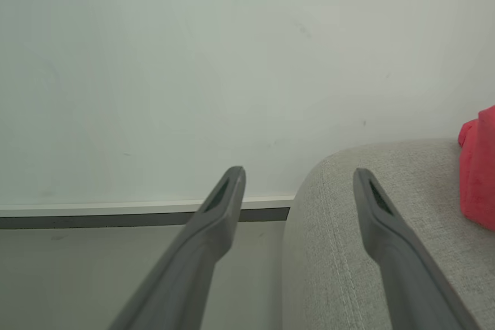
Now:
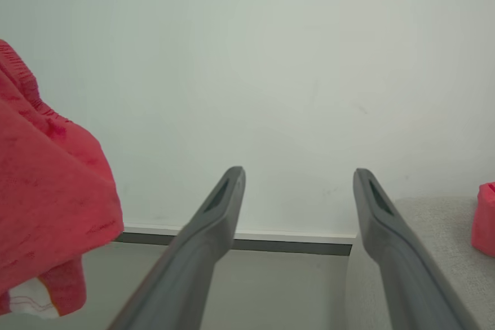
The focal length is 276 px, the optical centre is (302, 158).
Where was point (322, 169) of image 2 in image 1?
[251, 116]
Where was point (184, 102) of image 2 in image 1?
[33, 22]
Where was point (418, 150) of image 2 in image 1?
[374, 86]
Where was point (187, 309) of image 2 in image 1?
on the gripper
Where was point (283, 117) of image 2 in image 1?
[187, 40]
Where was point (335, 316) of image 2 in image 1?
[276, 298]
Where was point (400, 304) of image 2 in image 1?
on the gripper
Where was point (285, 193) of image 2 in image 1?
[206, 150]
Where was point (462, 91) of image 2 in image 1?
[430, 1]
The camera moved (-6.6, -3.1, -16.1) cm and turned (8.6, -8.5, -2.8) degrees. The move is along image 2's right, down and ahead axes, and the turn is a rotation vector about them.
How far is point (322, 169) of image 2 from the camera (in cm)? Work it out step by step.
Match in image 1: (251, 116)
Lens distortion: small
Without the rotation = (251, 116) rotated by (-8.6, 8.5, 2.8) degrees = (294, 157)
Disparity in x = 294 - 322 = -28 px
Pixels from centre = 294 - 302 = -8 px
Depth = (focal length · move right - pixels from centre · move ahead) / disparity = (276 · (-6.6) - (-8) · (-16.1)) / (-28) = (-1821.6 - 128.8) / (-28) = -1950.4 / (-28) = 69.7 cm
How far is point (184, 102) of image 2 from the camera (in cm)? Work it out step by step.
Match in image 1: (33, 22)
Lens distortion: too large to triangulate
Depth by eye ≈ 66.6 cm
